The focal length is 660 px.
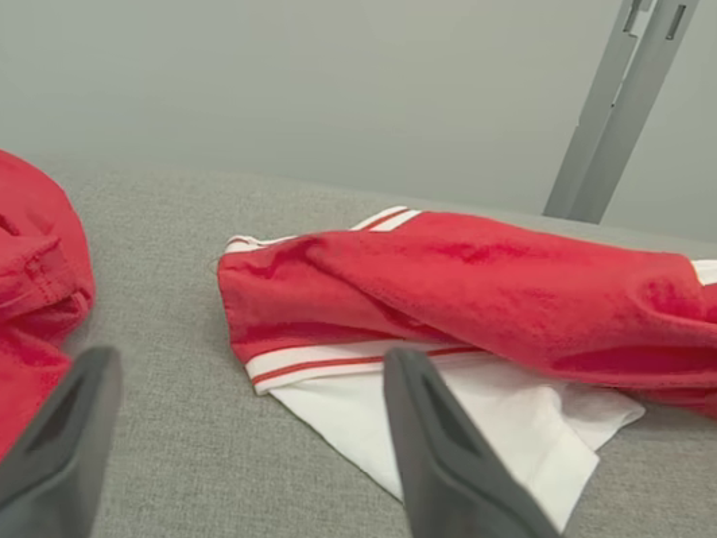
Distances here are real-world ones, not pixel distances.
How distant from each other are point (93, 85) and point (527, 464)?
68.3cm

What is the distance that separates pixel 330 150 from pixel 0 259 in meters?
0.598

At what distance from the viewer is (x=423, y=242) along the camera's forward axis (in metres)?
0.310

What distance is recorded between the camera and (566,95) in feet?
2.620

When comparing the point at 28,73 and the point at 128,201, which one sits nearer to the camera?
the point at 128,201

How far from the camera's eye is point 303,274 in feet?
0.967

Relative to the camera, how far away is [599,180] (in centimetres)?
85.4

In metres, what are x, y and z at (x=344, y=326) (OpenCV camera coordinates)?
(-0.007, 0.027, 0.305)

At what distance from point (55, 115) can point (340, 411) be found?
2.136 ft

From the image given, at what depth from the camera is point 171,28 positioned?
0.726 m

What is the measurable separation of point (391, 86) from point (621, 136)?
0.272 m

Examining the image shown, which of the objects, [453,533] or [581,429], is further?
[581,429]

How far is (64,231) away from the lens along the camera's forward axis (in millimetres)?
314

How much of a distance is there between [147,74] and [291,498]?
2.092 ft

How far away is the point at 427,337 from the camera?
0.300 meters

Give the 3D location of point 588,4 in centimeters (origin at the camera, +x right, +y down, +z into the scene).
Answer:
(23.4, -27.3, 75.6)

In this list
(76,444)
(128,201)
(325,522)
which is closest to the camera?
(76,444)

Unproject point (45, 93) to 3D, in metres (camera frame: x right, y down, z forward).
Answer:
(-0.371, -0.213, 0.744)

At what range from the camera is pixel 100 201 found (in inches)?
16.50

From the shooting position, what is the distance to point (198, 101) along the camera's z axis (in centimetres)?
76.6

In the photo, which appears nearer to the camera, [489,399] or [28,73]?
[489,399]

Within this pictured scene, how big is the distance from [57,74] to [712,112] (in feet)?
2.446

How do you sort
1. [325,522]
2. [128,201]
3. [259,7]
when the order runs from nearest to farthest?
[325,522] → [128,201] → [259,7]
